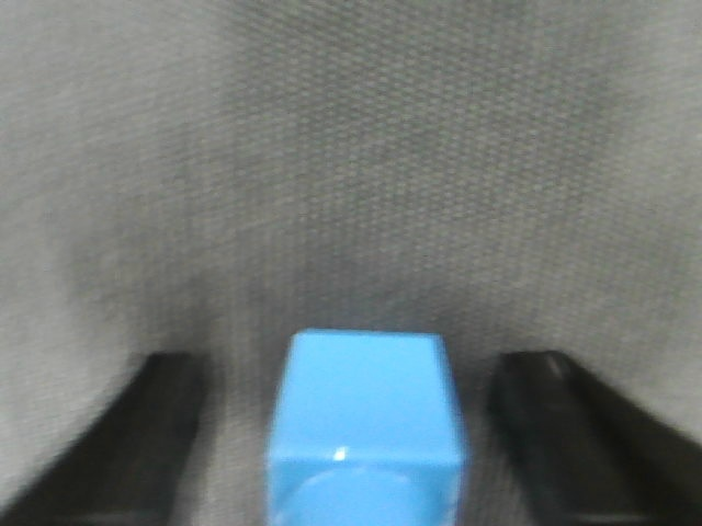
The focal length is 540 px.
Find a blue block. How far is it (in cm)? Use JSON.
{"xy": [369, 444], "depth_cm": 8.3}
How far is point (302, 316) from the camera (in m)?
0.114
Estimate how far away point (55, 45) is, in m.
0.099
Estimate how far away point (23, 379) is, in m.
0.122
